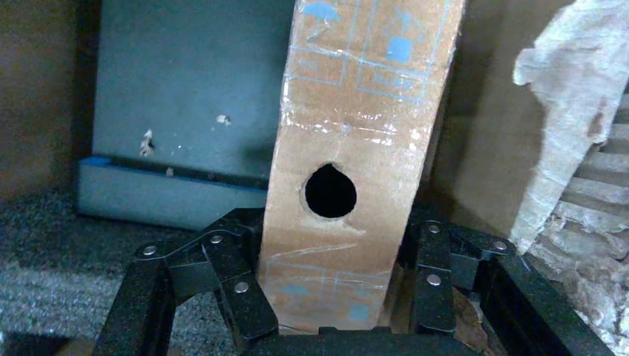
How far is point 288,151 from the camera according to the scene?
0.348 ft

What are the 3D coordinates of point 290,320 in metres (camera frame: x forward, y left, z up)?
(0.124, 0.010, -0.053)

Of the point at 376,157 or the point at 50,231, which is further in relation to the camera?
the point at 50,231

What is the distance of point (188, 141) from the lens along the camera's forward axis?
209mm

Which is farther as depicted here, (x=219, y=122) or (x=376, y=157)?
(x=219, y=122)

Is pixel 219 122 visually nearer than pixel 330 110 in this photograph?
No

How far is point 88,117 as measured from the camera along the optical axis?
0.665 feet

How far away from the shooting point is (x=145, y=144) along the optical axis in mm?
206

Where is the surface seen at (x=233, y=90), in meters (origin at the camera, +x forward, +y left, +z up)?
(0.204, 0.053, 0.058)

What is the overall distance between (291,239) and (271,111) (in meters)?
0.12

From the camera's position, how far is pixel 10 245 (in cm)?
16.6

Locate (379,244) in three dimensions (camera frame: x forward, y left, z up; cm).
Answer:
(11.5, -2.2, -2.2)

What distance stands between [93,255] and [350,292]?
0.474 ft

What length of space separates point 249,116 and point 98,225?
0.385 ft

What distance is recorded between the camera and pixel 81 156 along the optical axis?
0.680 feet

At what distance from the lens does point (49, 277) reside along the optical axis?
156 millimetres

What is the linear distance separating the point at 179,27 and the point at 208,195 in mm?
105

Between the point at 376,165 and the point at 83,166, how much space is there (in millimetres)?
189

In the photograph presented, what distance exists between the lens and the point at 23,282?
15.5cm

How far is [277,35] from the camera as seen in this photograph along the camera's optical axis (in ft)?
0.65

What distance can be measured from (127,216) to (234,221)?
0.13 m
